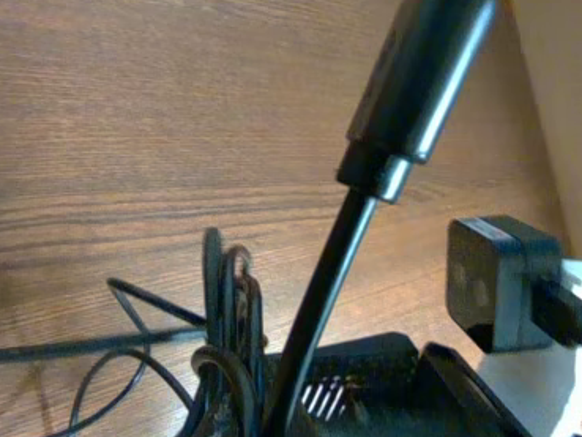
Between the spot at 179,404 and the spot at 369,256, which is at greater depth?
[a] the spot at 369,256 [b] the spot at 179,404

a

the camera and the spot at 325,7 less than 0.9 m apart?
[a] Yes [b] No

a

Estimate the camera's range to the spot at 395,395.
[a] 0.658 m [b] 0.212 m [c] 0.309 m [d] 0.451 m

b

The spot at 235,422 closer than the spot at 343,330?
[a] Yes [b] No

a

What's the depth to the spot at 423,371?
[a] 0.350 m [b] 0.208 m

b

